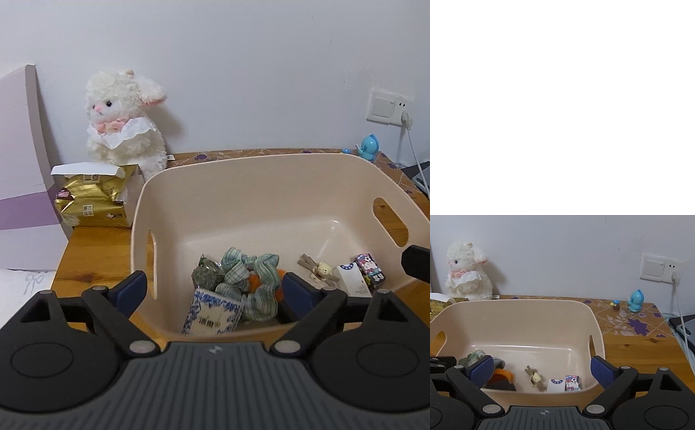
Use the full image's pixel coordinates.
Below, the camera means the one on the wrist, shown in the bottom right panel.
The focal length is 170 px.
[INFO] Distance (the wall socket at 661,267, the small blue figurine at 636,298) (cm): 16
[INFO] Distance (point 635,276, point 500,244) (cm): 47
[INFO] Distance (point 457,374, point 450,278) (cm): 51
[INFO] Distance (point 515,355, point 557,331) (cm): 11
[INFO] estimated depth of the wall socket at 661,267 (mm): 520
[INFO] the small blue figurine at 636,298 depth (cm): 51
